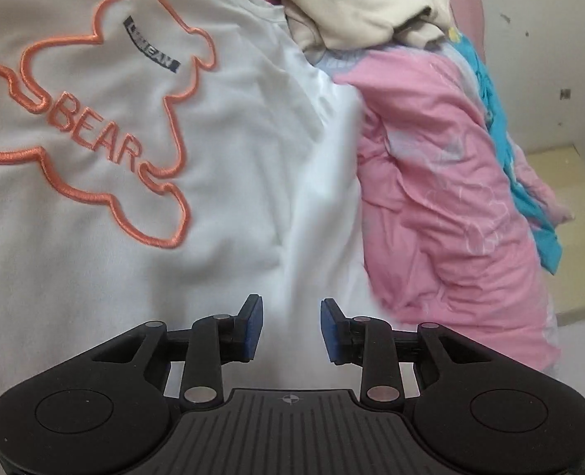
Q1. Camera-wise, pixel (46, 353) or the beige garment at pixel (365, 7), which is closer? Reply in plain English.
A1. Pixel (46, 353) is closest.

Q2. Based on this photo, what's the distance between the beige garment at pixel (365, 7) and the crumpled pink garment at pixel (448, 192)? Reply in plain English.
A2. I get 26.7 cm.

Q3. how far away is pixel (359, 283) from the camera in this shot
Reply in plain English.
A3. Maybe 28.5 cm.

Q4. Guess how far the crumpled pink garment at pixel (448, 192) is from the lens. Reply in plain English.
A4. About 33.7 cm.

Q5. I'd like the distance from the camera to the white sweatshirt at pixel (217, 192). Reply in plain English.
A5. Close to 18.0 cm.

Q6. Give me the direct distance from the white sweatshirt at pixel (217, 192) to pixel (75, 63). Reply in plain English.
A6. 11.2 cm or so.

Q7. Give me the depth of pixel (501, 217). Reply in plain English.
A7. Maybe 30.8 cm.

